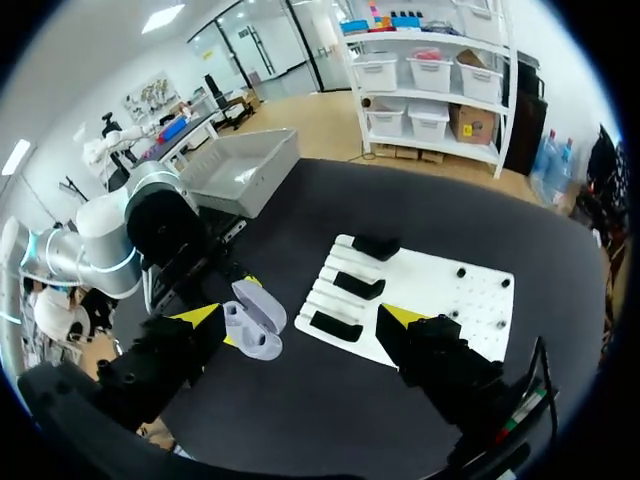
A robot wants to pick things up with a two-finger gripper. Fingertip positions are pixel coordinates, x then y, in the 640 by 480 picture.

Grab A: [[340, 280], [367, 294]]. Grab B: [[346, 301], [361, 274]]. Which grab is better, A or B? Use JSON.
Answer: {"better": "B", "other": "too_narrow"}

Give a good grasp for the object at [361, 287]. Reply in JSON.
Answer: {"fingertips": [[353, 303], [365, 275]]}

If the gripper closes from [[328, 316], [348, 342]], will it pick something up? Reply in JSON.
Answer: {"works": false, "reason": "too_narrow"}

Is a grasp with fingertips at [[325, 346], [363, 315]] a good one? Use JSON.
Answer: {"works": true}

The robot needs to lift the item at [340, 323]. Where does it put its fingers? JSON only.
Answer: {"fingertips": [[330, 344], [345, 314]]}

